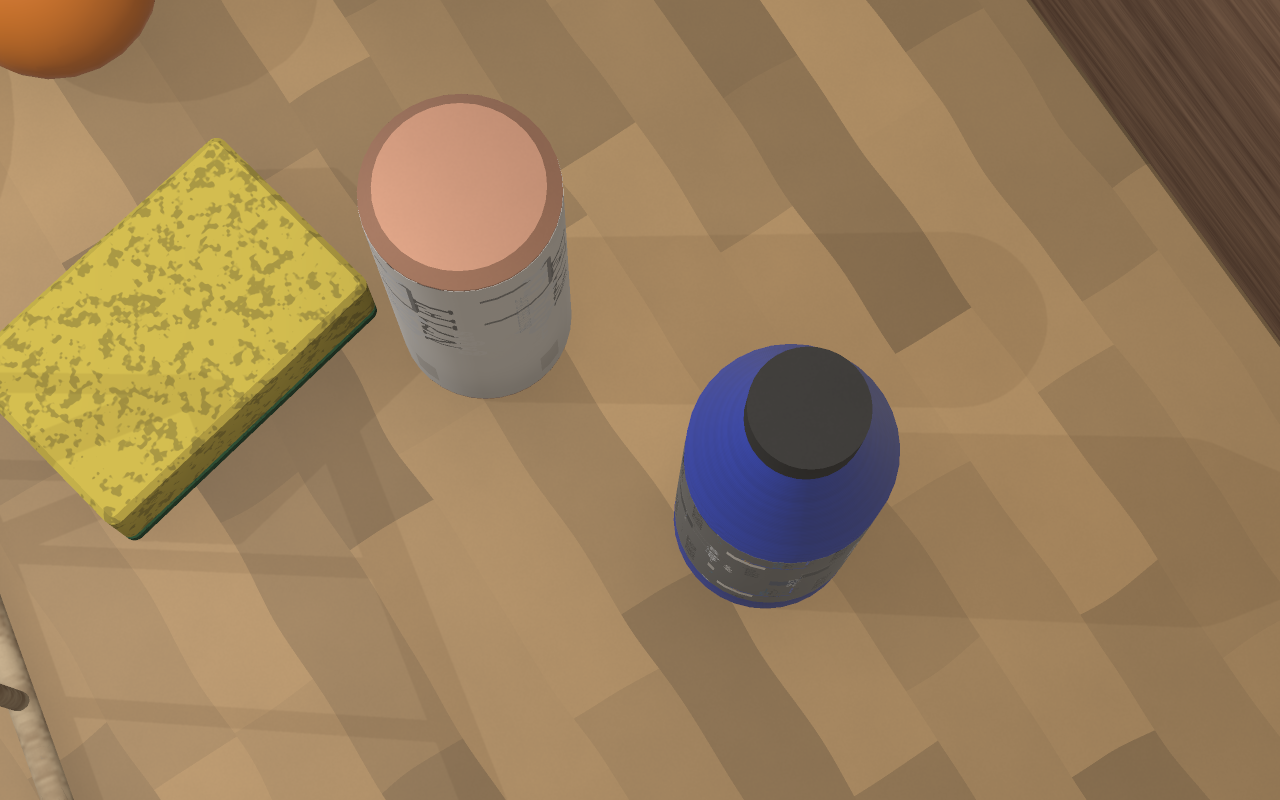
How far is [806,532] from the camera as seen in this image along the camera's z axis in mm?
558

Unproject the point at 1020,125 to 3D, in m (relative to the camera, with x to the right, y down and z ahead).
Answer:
(0.123, -0.088, 0.710)

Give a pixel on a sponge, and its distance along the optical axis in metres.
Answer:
(176, 338), 0.657 metres

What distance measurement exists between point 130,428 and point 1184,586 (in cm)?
32.3

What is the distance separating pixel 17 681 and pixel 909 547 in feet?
0.89

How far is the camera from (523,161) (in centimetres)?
56.4

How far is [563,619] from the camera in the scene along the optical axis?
2.208 ft

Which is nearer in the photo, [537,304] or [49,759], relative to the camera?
[537,304]

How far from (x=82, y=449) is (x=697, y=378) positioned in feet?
0.62

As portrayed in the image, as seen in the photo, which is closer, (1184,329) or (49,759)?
(49,759)

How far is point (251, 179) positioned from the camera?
0.67 meters

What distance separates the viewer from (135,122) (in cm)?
70.6

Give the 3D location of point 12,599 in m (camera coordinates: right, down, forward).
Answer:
(-0.191, 0.061, 0.672)

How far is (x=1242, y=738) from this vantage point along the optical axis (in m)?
0.67

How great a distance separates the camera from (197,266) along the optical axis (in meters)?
0.66

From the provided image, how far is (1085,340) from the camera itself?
2.278ft

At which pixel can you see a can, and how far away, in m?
(470, 242), 0.559 m

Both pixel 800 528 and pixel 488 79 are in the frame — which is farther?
pixel 488 79

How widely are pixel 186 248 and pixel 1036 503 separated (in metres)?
0.27
